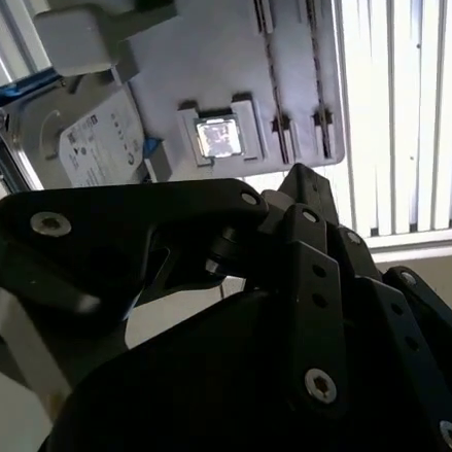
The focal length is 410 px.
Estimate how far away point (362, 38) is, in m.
0.321
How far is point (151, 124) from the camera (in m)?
0.353
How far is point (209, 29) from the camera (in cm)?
31.2
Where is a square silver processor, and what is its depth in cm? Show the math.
Position in the image: (218, 133)
Edge pixels: (198, 140), (240, 134)
Apparent size = √((240 − 198)² + (140 − 134)²) = 42 px
True size ≈ 3.8 cm
Distance from the camera = focal length × true size / apparent size = 410 × 3.8 / 42 = 37.1 cm
